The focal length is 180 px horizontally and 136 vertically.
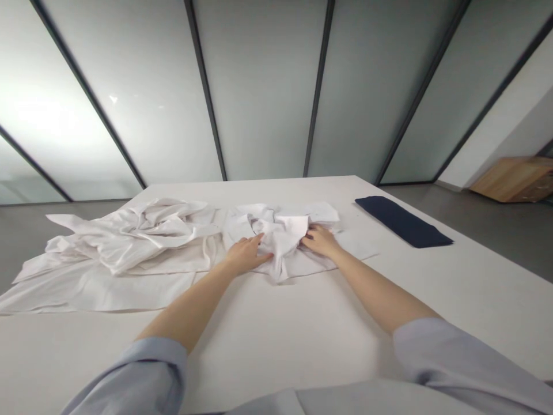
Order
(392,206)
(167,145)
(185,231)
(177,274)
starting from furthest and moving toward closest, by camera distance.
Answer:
(167,145)
(392,206)
(185,231)
(177,274)

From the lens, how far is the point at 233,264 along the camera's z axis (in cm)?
38.7

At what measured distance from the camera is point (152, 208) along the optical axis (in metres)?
0.574

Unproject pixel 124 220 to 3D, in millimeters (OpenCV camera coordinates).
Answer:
(-458, 50, 497)

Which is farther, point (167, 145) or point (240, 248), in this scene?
point (167, 145)

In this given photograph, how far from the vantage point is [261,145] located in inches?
76.84

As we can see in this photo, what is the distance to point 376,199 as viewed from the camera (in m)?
0.766

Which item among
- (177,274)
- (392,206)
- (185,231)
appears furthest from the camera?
(392,206)

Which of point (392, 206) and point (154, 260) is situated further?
point (392, 206)

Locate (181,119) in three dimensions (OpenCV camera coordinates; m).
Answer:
(-0.905, -1.108, 1.626)

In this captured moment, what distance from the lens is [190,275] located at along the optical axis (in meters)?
0.420

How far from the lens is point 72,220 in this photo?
1.564 feet

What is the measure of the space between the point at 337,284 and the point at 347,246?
6.09 inches

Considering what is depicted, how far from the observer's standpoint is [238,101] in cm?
159.3

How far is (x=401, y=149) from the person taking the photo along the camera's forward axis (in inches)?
88.85

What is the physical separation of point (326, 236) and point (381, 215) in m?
0.307

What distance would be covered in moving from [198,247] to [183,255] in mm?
45

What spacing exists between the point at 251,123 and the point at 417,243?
72.32 inches

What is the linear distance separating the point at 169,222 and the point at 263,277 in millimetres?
325

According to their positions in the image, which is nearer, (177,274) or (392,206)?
(177,274)

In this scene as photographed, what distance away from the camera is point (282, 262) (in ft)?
1.395

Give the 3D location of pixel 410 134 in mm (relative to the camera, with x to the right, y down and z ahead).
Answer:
(1437, -1049, 2097)

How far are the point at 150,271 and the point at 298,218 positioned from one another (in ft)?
1.418
